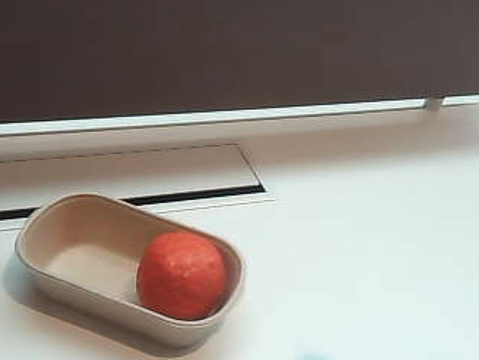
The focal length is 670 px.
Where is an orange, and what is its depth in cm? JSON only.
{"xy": [182, 274], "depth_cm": 52.1}
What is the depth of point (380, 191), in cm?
75.9
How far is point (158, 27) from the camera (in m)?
0.684
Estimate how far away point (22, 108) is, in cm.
70.3
